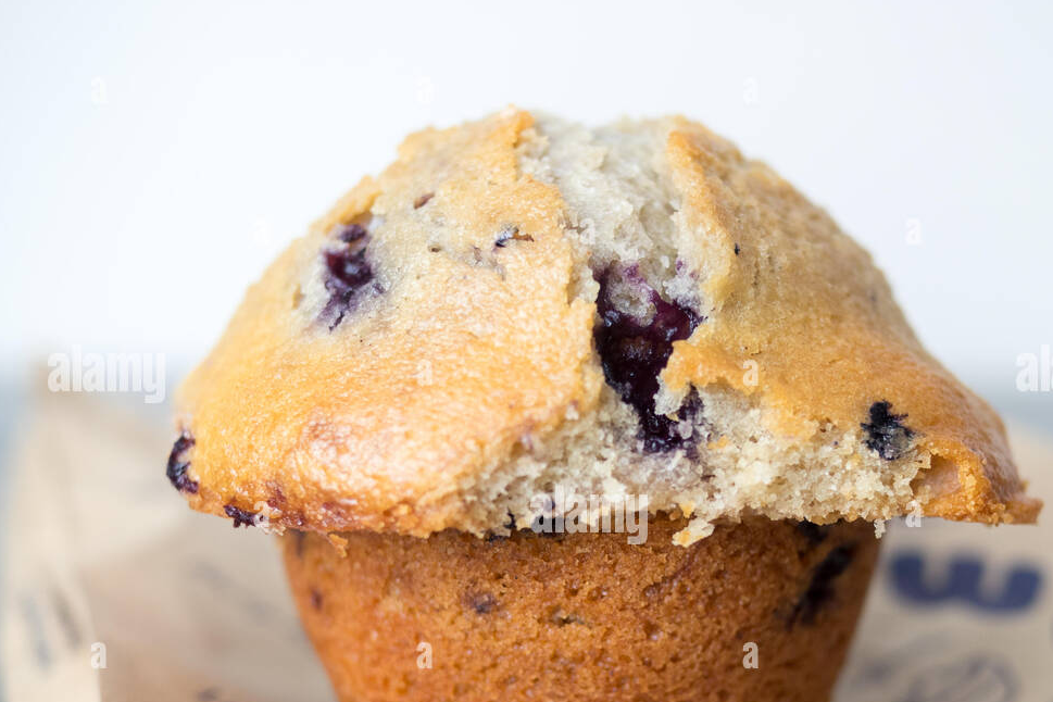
Along the viewing direction, how far away is the spot at (807,261)? Answer: 20.8 cm.
For this image, is the muffin base less than 10 cm away from the camera? Answer: No.
I want to know how far the blueberry muffin is from the camera. Answer: 19.1 cm.
